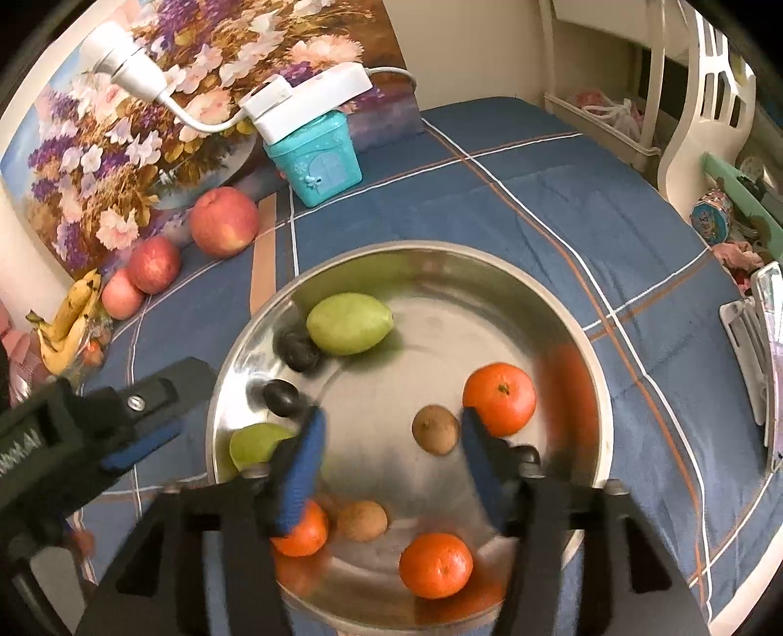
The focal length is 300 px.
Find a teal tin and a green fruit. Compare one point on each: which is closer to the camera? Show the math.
Teal tin: pixel (316, 157), depth ~ 24.2 cm
Green fruit: pixel (346, 323), depth ~ 17.2 cm
Compare the depths: 17.2 < 24.2
Closer: green fruit
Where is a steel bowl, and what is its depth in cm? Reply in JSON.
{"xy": [466, 310], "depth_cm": 18.5}
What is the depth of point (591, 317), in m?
0.16
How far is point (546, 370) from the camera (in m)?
0.15
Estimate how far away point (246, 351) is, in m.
0.18
